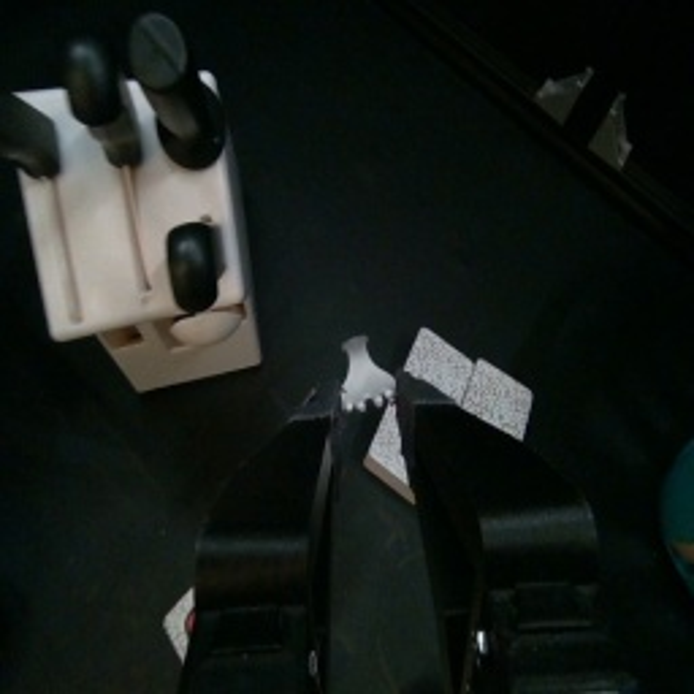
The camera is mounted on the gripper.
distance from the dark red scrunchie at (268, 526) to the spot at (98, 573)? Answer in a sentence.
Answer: I can't tell, because I don't see any dark red scrunchie.
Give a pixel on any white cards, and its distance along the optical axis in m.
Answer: (467, 389), 0.265 meters
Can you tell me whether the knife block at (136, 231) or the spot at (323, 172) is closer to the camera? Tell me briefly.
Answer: The knife block at (136, 231), by the look of it.
